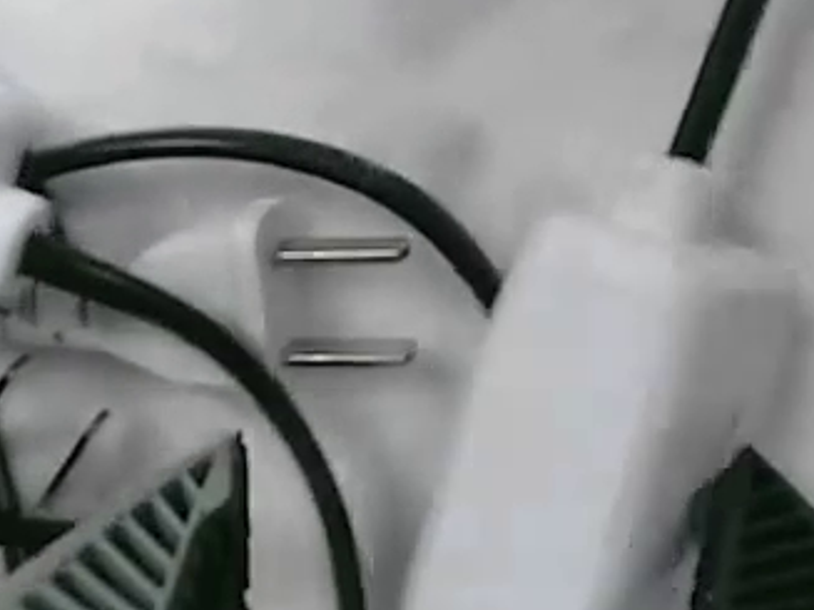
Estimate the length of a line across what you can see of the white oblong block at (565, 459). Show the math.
Actual size ≈ 2.5 cm
Opposite edges: (459, 417), (688, 508)
Apparent size = √((688 − 459)² + (508 − 417)²) = 246 px
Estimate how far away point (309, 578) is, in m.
0.14
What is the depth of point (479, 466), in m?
0.11
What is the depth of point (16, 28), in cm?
12.6
